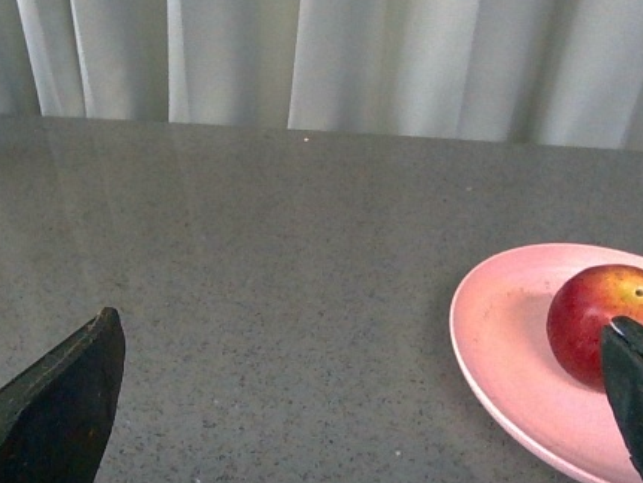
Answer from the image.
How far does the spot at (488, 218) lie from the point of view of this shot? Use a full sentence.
Along the camera's viewing axis, the spot at (488, 218) is 570 mm out.

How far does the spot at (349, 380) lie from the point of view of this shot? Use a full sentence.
Along the camera's viewing axis, the spot at (349, 380) is 401 mm out.

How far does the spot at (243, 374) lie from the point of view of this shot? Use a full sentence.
Along the camera's viewing axis, the spot at (243, 374) is 404 mm out.

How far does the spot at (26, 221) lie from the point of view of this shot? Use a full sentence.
Along the camera's viewing axis, the spot at (26, 221) is 552 mm out.

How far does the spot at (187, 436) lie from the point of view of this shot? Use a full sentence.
Along the camera's viewing axis, the spot at (187, 436) is 363 mm out.

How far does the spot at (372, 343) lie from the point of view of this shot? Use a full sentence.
Along the camera's viewing axis, the spot at (372, 343) is 430 mm out.

